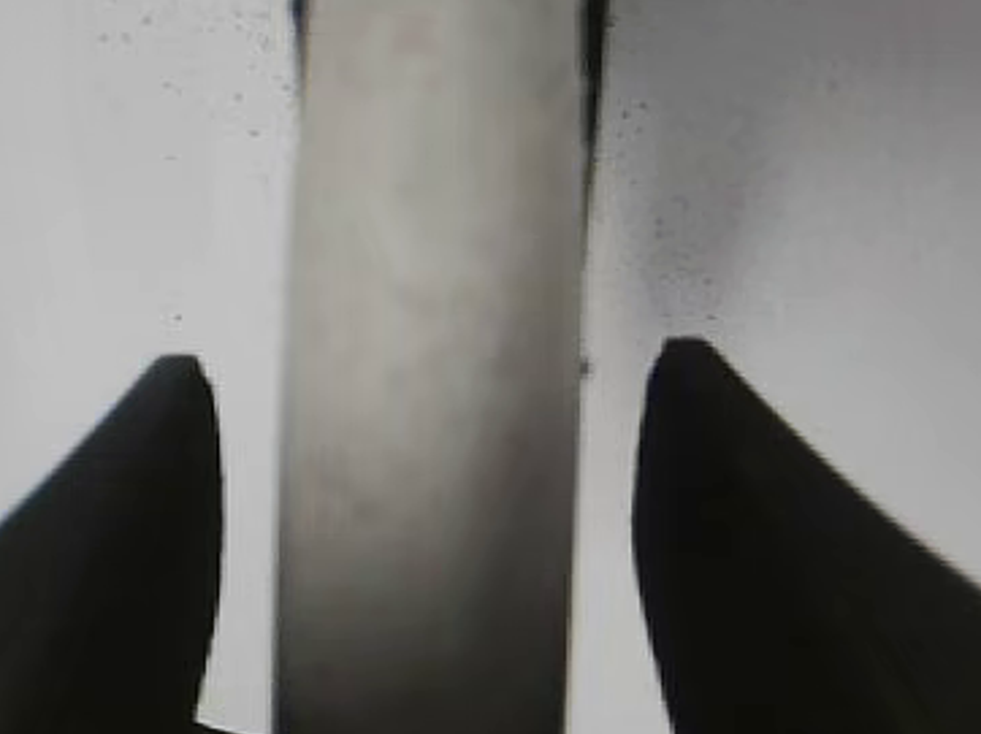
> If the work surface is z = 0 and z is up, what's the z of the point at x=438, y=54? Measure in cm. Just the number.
13.2
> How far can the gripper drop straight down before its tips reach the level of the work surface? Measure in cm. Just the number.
10.4
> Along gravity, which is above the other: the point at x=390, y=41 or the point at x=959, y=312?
point at x=390, y=41
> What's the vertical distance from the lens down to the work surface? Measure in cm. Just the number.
19.8
